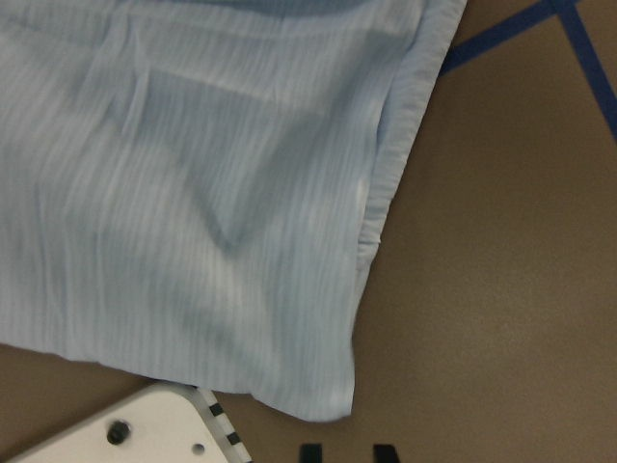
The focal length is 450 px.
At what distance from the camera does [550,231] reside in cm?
23.7

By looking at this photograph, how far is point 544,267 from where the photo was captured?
0.785ft

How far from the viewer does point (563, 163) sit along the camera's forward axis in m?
0.23

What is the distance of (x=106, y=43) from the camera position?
225mm

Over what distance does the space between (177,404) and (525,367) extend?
0.19 metres

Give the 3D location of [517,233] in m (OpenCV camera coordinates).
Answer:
(0.110, 0.002, 0.237)

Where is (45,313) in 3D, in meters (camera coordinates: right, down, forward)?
(-0.139, 0.044, 0.235)

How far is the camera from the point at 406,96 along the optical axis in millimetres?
224

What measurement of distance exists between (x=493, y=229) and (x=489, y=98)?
0.07 m

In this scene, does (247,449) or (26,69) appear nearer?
(26,69)

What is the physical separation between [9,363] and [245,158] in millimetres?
171

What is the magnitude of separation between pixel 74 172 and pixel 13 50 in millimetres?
68

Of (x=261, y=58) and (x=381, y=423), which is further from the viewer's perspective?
(x=381, y=423)

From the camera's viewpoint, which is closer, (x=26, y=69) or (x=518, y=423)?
(x=26, y=69)

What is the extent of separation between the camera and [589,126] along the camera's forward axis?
9.15 inches

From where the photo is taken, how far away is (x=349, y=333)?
0.23m

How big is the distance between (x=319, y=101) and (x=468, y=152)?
0.269ft

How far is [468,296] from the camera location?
24.0 cm

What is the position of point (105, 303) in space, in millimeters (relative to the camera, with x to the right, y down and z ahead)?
(-107, 38, 233)

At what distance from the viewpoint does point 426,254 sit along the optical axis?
23.8cm

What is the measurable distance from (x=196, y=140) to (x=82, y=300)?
10.3 cm
